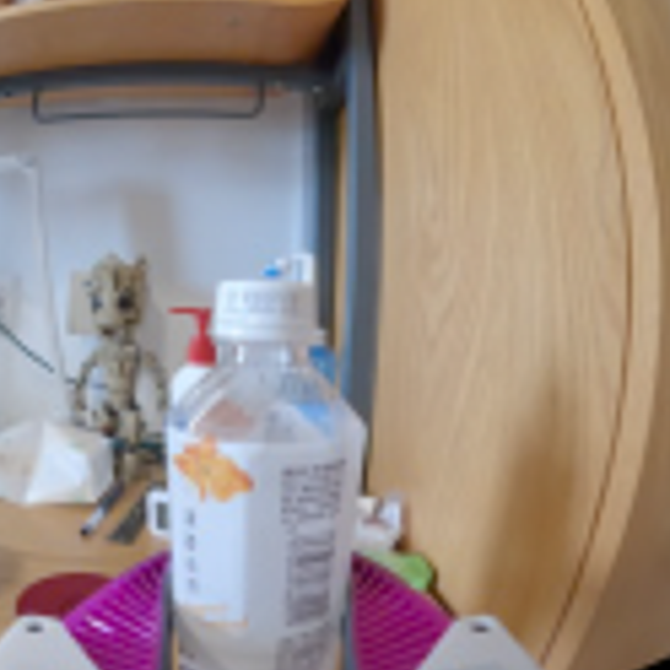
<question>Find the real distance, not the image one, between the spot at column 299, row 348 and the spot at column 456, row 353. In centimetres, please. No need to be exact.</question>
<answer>23 cm</answer>
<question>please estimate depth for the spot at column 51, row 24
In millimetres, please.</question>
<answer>343 mm</answer>
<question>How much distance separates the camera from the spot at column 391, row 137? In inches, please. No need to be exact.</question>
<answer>17 in</answer>
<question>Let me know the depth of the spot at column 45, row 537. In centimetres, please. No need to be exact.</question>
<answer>32 cm</answer>
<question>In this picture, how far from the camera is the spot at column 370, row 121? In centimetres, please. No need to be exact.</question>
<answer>46 cm</answer>
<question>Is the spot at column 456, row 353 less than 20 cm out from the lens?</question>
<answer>Nope</answer>
